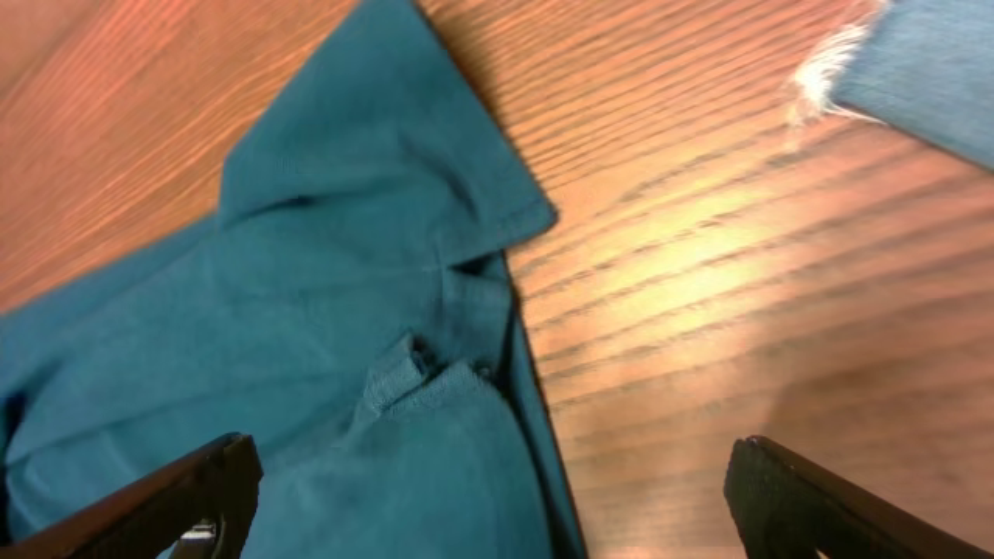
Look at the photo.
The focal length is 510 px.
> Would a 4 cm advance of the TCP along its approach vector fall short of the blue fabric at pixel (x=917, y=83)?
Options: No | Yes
Yes
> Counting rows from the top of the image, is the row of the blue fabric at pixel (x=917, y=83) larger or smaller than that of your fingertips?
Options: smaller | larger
smaller
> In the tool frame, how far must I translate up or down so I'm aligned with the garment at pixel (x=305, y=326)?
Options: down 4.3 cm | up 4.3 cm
down 4.3 cm
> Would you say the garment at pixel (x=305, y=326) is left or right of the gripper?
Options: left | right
left
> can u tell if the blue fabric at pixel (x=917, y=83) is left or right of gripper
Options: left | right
right
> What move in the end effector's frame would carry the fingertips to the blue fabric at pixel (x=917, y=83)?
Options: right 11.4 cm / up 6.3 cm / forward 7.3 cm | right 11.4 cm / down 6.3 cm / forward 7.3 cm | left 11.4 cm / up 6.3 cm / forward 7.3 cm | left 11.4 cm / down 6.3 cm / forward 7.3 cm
right 11.4 cm / up 6.3 cm / forward 7.3 cm
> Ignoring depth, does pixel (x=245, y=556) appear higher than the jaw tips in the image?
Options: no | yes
no
